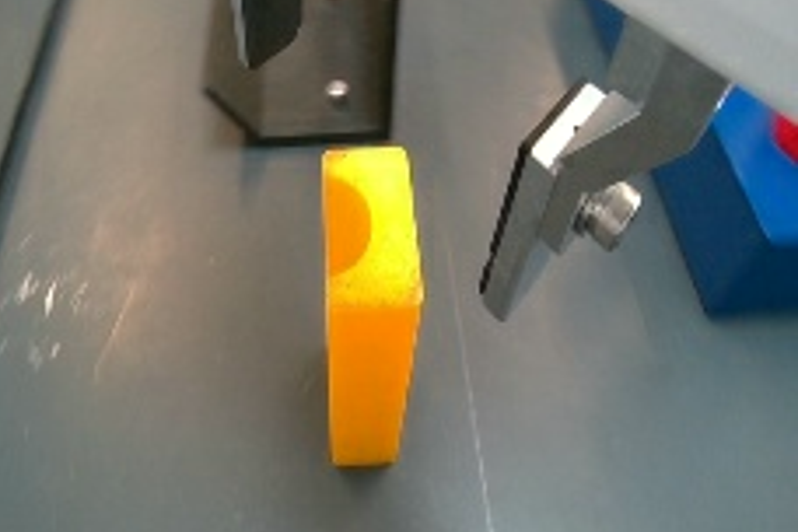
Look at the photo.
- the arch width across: 28 millimeters
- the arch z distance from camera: 161 millimeters
